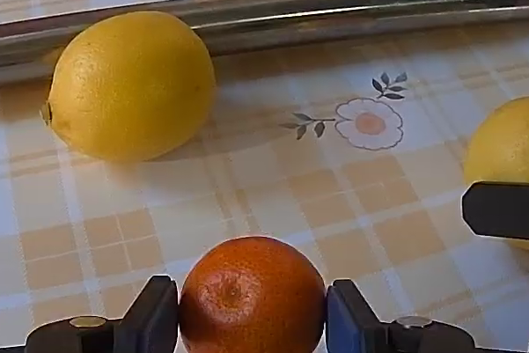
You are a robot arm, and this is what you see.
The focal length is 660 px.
For the long telescopic metal pole at column 326, row 11 to reach the location of the lemon at column 135, row 79, what distances along the camera's left/right, up/down and forward/back are needed?
Left by 0.075 m, down by 0.037 m, back by 0.072 m.

is a 0.11 m opening between the fingers wide enough for the lemon?
Yep.

